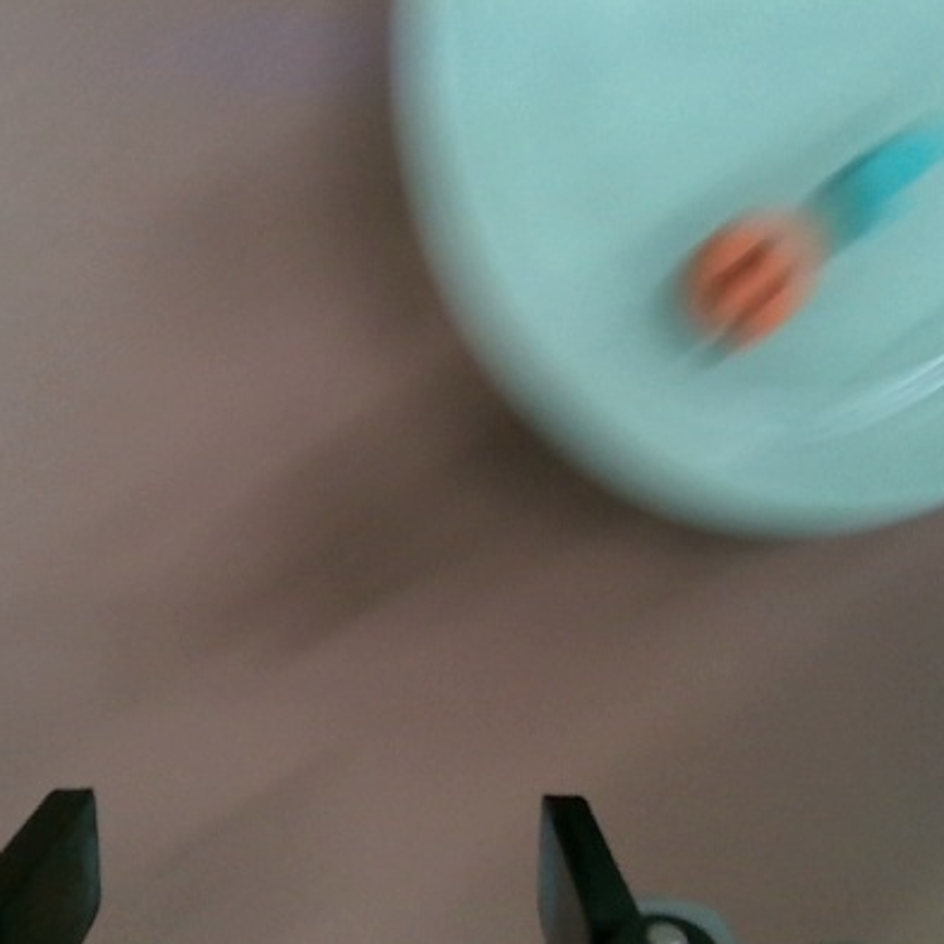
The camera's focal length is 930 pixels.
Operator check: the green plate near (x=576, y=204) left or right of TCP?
right
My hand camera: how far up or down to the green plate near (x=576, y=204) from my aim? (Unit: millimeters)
up by 117
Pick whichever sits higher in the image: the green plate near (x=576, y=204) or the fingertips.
the green plate near (x=576, y=204)
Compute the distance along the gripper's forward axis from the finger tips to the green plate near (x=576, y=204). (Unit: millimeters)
48
